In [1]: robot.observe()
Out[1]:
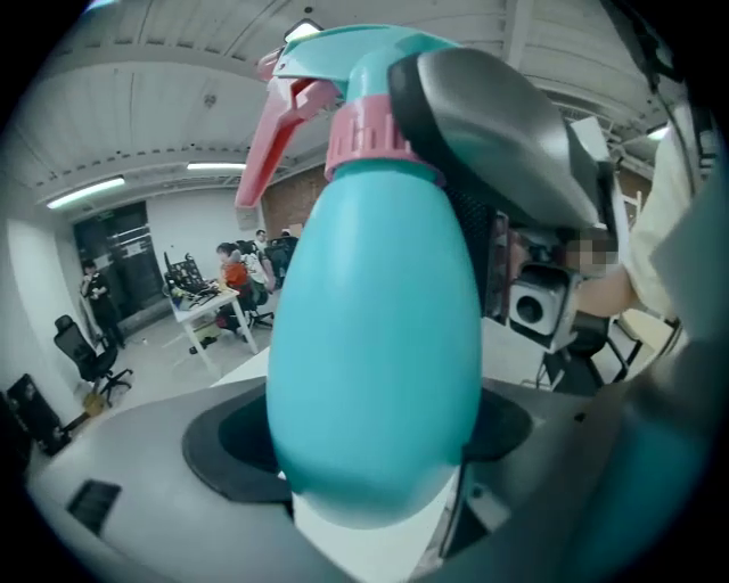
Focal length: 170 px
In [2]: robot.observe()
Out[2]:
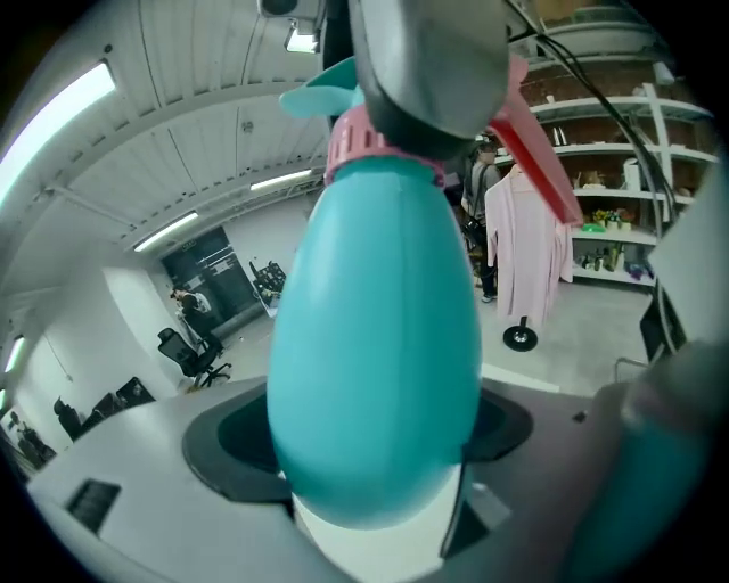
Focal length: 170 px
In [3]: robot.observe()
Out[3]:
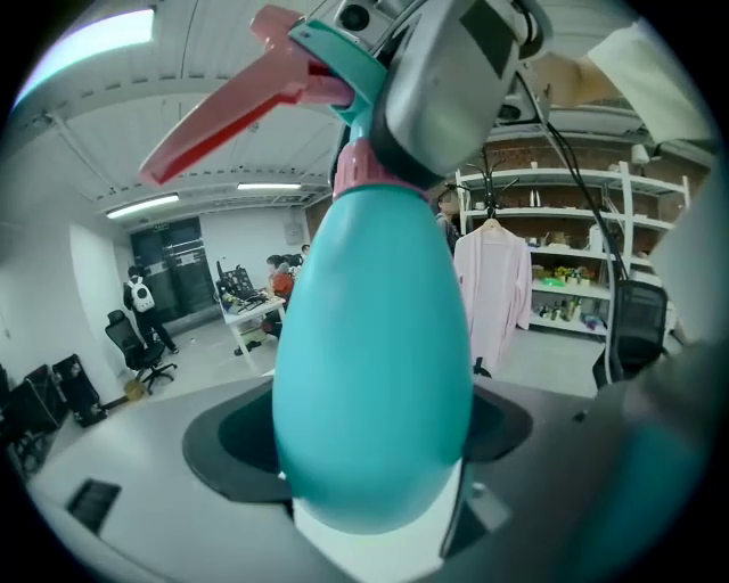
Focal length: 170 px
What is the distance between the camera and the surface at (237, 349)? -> 2242 mm.
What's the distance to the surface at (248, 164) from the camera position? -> 2339 mm.
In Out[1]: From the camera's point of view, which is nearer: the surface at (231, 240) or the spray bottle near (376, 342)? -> The spray bottle near (376, 342).
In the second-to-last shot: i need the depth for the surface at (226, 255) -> 3818 mm.
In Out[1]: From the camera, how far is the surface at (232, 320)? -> 1715 mm.
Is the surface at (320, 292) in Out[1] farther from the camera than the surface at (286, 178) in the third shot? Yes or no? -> No.
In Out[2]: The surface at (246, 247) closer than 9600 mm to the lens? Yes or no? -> Yes.
